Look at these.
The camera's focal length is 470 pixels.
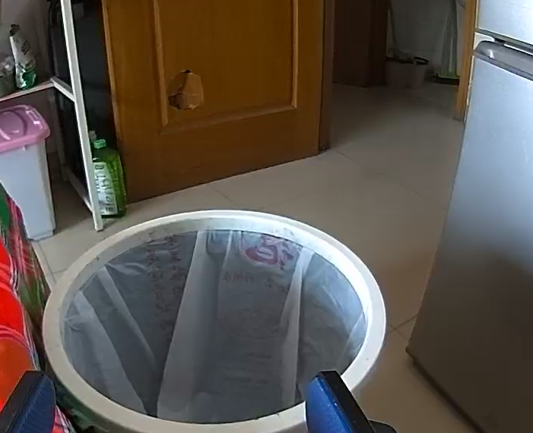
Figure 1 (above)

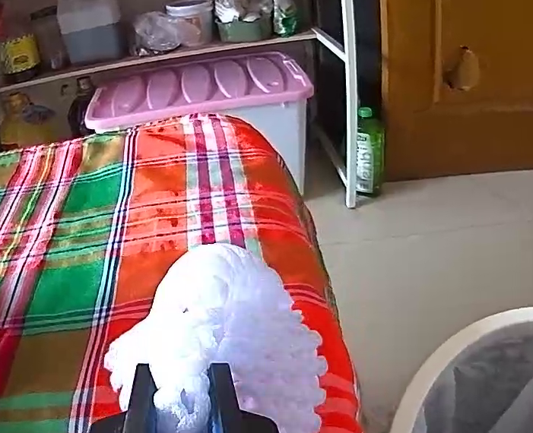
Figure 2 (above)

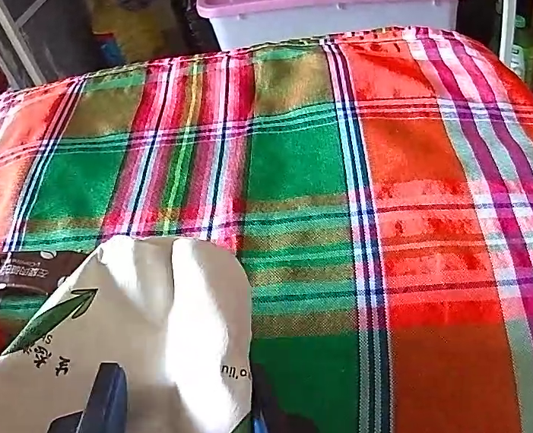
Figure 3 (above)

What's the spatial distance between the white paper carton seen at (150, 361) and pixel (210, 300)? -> 0.022 meters
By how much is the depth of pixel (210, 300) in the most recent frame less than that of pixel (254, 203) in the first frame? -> 1.303 meters
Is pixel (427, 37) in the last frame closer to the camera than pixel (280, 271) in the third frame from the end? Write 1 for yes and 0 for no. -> 1
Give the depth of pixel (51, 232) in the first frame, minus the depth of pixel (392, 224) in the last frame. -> 1.034 meters
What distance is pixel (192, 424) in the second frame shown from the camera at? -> 0.096 meters
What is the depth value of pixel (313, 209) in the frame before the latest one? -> 1.201 meters
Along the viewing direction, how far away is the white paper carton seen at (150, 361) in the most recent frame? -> 0.114 meters
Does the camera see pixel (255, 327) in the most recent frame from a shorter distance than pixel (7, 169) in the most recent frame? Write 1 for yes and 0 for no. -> 1
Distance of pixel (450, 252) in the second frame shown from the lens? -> 1.046 meters
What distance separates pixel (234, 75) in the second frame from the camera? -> 1.135 meters
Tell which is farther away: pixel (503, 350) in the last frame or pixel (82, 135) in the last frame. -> pixel (82, 135) in the last frame
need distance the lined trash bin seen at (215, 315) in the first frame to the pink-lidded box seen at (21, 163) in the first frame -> 0.866 meters
